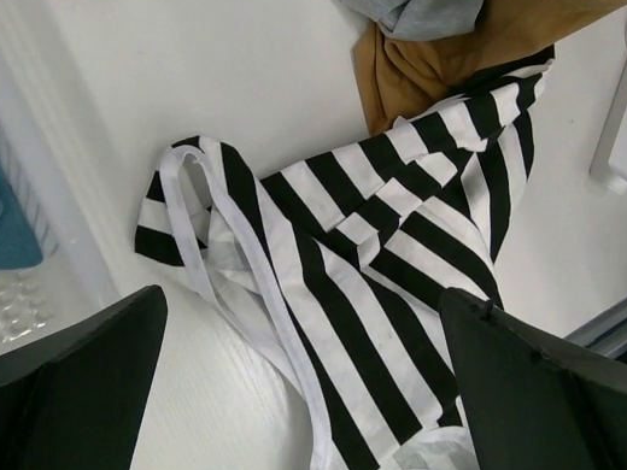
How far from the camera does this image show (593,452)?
0.234 feet

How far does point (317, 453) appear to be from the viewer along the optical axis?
326mm

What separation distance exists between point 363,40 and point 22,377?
14.52 inches

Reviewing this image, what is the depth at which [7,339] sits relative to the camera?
29.4cm

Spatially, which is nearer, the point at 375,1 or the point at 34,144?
the point at 34,144

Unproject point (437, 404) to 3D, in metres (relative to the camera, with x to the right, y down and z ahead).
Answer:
(0.088, 0.121, 0.332)

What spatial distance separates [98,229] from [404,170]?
0.714 feet

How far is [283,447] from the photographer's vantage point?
35.1cm

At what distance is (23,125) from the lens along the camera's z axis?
212 mm

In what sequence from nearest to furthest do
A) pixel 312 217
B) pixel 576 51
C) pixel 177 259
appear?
pixel 177 259 < pixel 312 217 < pixel 576 51

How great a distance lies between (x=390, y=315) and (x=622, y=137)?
1.023 feet

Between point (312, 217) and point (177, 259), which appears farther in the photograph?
point (312, 217)

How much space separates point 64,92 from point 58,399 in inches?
11.36

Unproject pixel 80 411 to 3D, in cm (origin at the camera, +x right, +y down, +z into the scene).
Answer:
(-4.7, 3.5, 9.3)

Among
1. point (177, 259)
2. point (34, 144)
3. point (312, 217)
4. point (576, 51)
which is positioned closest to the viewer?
point (34, 144)

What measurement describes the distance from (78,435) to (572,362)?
0.097m

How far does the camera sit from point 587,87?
470mm

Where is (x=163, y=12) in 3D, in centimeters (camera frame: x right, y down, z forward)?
(-10.9, -16.1, 33.8)

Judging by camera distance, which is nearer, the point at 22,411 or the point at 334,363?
the point at 22,411

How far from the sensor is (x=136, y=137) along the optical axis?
32.8cm

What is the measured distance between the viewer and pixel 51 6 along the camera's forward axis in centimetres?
31.4

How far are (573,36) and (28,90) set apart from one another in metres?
0.487

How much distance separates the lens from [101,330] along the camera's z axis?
10.4 centimetres
